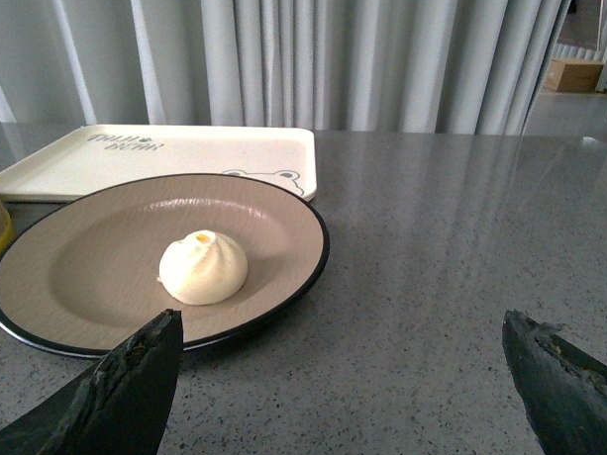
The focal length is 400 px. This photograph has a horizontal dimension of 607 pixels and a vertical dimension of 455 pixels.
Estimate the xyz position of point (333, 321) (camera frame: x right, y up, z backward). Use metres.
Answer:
(0.021, -0.067, -0.280)

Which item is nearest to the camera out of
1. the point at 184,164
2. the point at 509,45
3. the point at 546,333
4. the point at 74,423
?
the point at 74,423

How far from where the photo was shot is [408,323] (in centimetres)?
28.0

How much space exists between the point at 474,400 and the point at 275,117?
579mm

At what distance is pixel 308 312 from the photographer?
0.289 m

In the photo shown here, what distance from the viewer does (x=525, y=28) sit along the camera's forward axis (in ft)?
2.004

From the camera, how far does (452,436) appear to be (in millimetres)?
205

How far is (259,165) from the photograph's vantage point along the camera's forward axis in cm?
54.4

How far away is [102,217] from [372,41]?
19.90 inches

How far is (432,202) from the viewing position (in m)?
0.458

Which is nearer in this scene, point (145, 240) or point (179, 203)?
point (145, 240)

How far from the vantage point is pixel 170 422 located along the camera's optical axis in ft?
0.685

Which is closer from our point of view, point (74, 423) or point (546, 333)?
point (74, 423)

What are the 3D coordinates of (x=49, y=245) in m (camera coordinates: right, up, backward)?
(-0.183, -0.013, -0.280)

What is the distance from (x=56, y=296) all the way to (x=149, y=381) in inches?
7.99

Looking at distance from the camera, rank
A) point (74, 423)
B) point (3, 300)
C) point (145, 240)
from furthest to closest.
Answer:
point (145, 240) > point (3, 300) > point (74, 423)

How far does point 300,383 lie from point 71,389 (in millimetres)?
181

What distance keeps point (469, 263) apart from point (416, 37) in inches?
18.24

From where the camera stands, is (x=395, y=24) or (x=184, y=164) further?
(x=395, y=24)

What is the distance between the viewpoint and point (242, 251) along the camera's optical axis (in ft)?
0.899

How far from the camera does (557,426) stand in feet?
0.263

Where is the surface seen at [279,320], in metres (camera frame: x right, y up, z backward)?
(-0.017, -0.067, -0.280)

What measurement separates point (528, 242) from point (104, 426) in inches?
15.91
